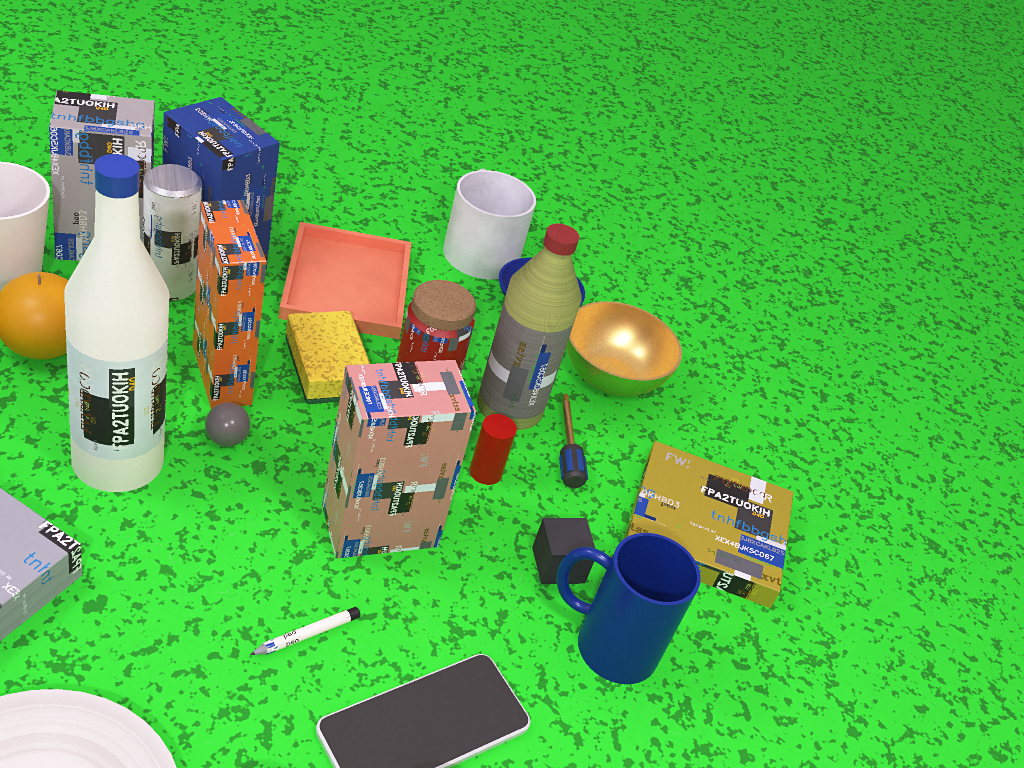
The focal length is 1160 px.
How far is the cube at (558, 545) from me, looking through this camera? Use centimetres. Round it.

100 cm

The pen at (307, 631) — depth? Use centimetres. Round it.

91 cm

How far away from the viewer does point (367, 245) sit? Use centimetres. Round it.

131 cm

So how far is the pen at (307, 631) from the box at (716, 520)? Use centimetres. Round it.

39 cm

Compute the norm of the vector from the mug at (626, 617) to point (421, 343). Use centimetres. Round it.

30 cm

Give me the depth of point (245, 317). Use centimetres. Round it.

101 cm

